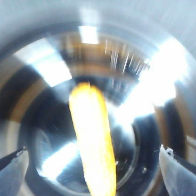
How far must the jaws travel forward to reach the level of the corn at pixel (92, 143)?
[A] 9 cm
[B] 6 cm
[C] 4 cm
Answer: A
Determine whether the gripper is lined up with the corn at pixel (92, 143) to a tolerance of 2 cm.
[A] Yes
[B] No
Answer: B
